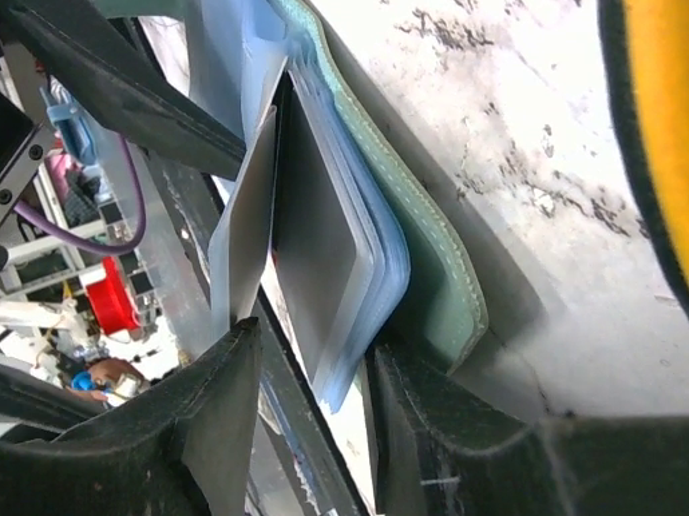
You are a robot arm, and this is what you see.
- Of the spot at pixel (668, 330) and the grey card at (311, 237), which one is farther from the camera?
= grey card at (311, 237)
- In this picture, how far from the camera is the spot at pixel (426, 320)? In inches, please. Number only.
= 4.6
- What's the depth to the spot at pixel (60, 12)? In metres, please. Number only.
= 0.143
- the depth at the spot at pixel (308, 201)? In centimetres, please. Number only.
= 13.9
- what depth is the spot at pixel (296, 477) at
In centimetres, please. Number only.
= 34.3
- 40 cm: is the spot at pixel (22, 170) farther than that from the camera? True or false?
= False.
